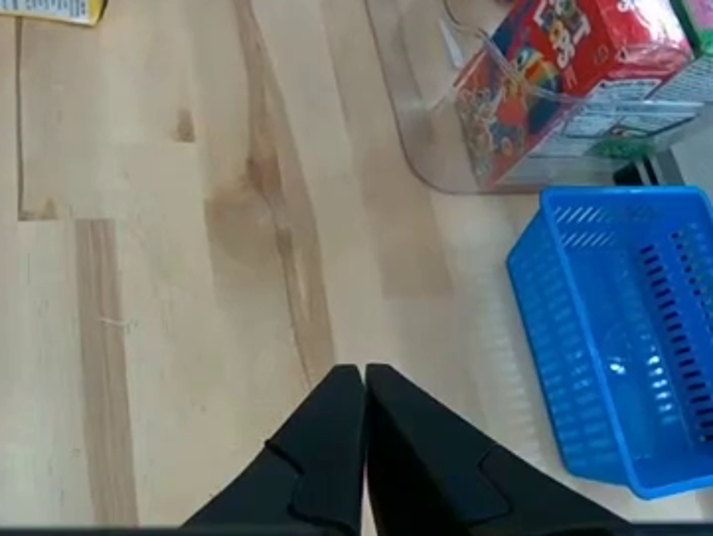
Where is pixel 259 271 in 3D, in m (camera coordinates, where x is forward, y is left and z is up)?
(0.325, 0.049, -0.002)

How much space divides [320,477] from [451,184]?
13.23 inches

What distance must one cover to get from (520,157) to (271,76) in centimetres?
14.9

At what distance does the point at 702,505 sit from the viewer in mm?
363

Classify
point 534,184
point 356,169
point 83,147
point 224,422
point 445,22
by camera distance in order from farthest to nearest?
point 445,22
point 534,184
point 356,169
point 83,147
point 224,422

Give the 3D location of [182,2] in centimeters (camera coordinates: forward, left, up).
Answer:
(37.5, 10.2, 15.4)

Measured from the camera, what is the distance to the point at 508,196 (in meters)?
0.40

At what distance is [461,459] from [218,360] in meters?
0.24

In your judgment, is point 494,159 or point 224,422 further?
point 494,159

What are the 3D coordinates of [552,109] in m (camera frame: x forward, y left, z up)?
(0.329, -0.096, 0.078)

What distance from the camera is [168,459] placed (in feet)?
0.90

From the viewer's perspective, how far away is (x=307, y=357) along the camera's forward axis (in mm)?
315

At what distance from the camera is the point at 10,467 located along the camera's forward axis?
9.88 inches

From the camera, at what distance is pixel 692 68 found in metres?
0.32

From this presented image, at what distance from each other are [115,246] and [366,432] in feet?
0.81

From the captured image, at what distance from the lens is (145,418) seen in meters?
0.28

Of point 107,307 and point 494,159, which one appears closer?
point 107,307

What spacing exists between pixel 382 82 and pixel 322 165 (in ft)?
0.25

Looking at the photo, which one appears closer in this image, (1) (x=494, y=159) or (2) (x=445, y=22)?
(1) (x=494, y=159)

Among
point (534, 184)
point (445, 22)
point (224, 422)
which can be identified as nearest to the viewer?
point (224, 422)

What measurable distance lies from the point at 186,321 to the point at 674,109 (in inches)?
10.84

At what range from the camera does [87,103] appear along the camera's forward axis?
0.33 metres

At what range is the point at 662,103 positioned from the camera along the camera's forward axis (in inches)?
13.50
